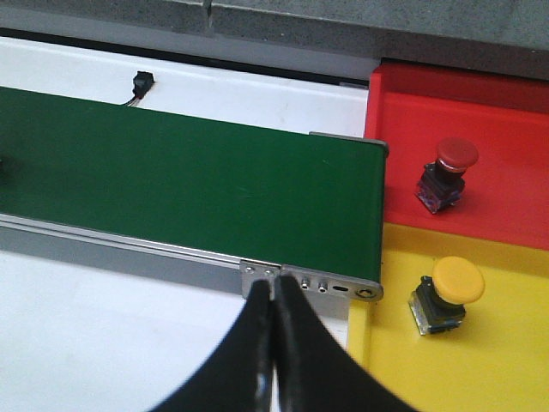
1. how far till the fingertips are even with the yellow tray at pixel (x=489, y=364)
[mm]
185 millimeters forward.
2. How should the TCP move vertically in its camera image, up or down, to point straight at the yellow tray?
Down, toward the yellow tray.
3. From the jaws, how far left or right is the yellow tray in mm?
176 millimeters right to line up with the yellow tray.
4. The gripper needs to line up with the red button at pixel (x=458, y=154); what side-to-side move does that take in mm?
168 millimeters right, roughly.
5. Quick one: fingertip distance to the yellow button at pixel (x=458, y=281) in mm?
245 millimeters from the fingertips.
6. The red button at pixel (x=458, y=154) — how far ahead of the fingertips along the approach axis in mm?
Around 287 millimeters to go.
